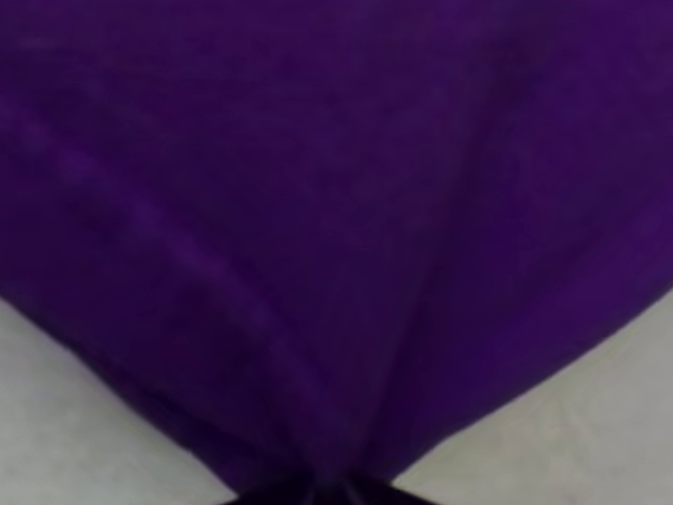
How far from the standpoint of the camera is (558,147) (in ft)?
0.333

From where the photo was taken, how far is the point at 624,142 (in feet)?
0.342

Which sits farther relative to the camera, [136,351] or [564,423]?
[564,423]

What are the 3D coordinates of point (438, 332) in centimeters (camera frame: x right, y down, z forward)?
(1.7, 1.4, 11.0)

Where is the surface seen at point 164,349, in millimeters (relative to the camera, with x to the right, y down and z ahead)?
(-26, 14, 95)

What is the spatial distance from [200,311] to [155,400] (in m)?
0.019

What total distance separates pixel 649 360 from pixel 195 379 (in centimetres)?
9.4

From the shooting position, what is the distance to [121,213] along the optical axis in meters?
0.087

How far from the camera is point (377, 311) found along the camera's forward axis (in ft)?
0.342

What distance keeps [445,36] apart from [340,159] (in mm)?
23

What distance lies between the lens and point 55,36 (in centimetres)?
7.4

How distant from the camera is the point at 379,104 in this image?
90mm

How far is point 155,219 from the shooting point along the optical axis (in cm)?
8.8

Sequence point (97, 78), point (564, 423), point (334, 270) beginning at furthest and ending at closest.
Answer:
point (564, 423), point (334, 270), point (97, 78)

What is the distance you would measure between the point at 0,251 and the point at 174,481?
51mm

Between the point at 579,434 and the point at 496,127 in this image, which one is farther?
the point at 579,434

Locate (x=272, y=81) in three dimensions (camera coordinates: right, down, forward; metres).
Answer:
(-0.008, -0.023, 0.085)

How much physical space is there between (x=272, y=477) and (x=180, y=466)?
0.016 metres

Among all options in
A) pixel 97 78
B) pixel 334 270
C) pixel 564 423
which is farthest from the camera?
pixel 564 423

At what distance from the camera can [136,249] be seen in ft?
0.292

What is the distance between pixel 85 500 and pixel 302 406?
0.044 m

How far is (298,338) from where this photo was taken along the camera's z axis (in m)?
0.101
